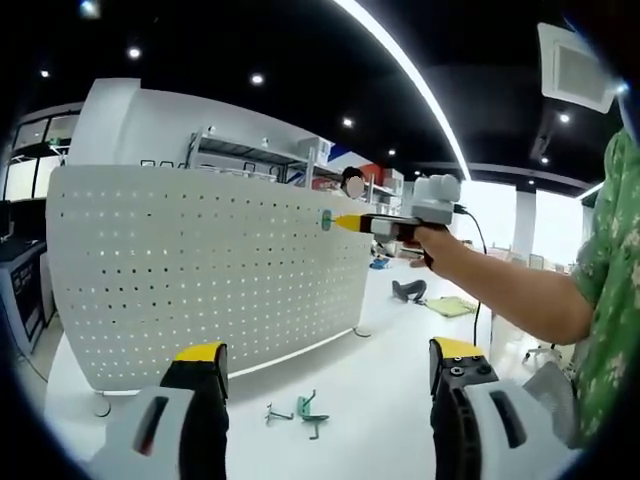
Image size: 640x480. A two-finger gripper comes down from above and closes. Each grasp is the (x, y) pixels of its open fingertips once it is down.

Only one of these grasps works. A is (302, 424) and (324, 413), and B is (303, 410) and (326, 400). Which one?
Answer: B

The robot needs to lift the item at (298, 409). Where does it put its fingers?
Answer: [[306, 393], [313, 427]]

